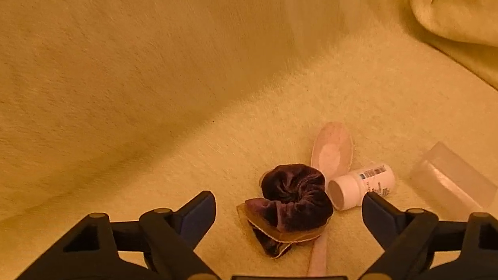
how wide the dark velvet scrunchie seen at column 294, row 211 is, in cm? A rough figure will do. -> approx. 5 cm
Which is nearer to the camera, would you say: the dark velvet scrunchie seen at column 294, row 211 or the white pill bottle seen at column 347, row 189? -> the dark velvet scrunchie
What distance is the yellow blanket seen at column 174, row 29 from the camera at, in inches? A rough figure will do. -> approx. 7 in
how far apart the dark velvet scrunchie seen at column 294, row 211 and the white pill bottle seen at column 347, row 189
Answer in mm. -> approx. 47 mm
